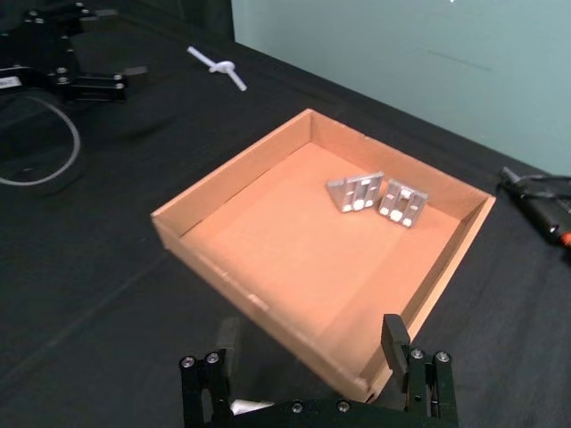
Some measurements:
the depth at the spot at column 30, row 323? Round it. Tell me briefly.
10 in or so.
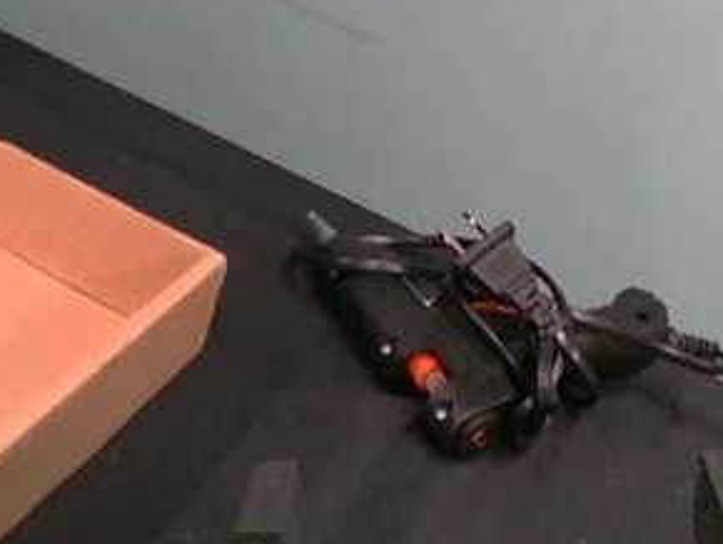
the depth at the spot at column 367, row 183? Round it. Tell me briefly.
31 in or so.
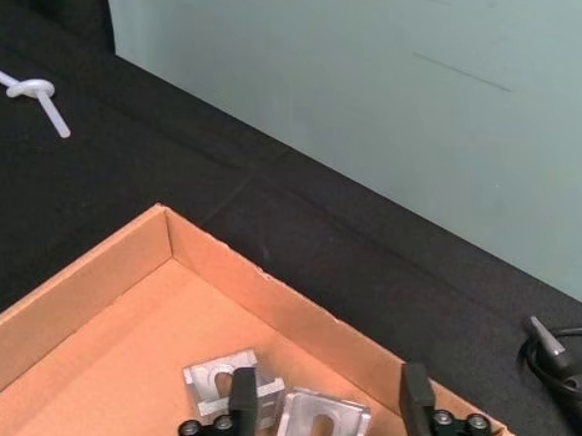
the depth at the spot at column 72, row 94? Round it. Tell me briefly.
15 in or so.
